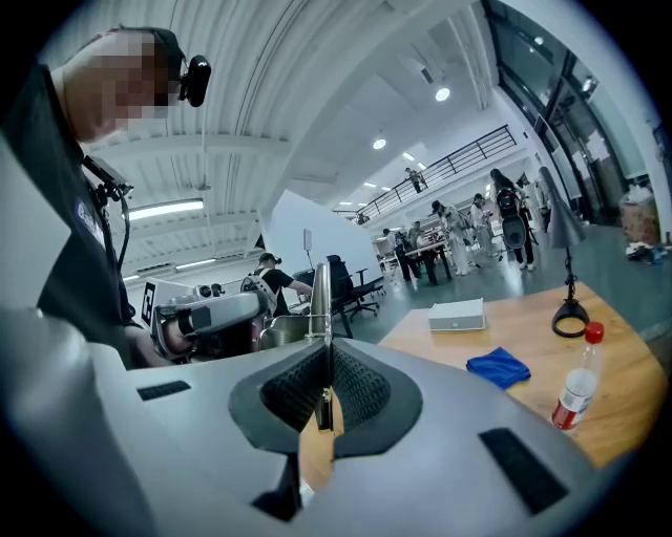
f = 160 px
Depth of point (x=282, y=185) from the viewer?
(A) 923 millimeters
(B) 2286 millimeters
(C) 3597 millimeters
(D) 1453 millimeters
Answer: B
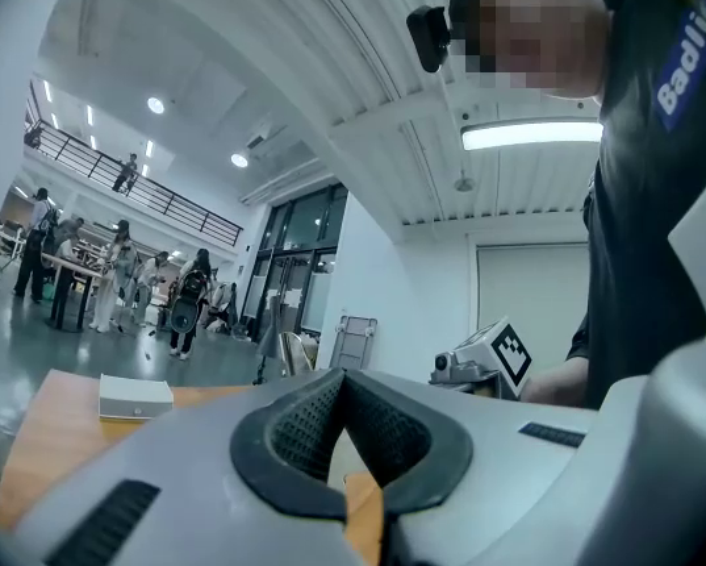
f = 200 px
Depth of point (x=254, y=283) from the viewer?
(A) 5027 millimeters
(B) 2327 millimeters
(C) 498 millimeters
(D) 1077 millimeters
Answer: A
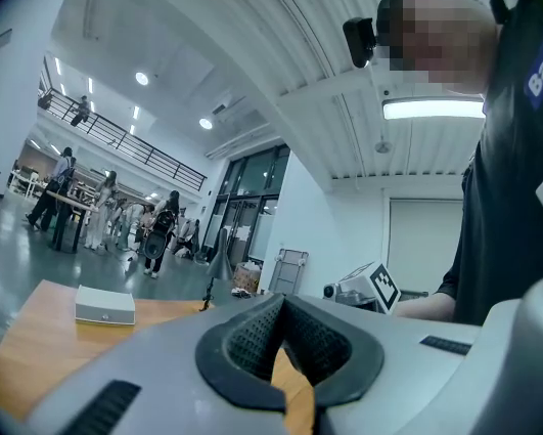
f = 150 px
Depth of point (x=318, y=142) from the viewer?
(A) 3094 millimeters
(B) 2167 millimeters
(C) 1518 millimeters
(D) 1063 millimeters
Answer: B
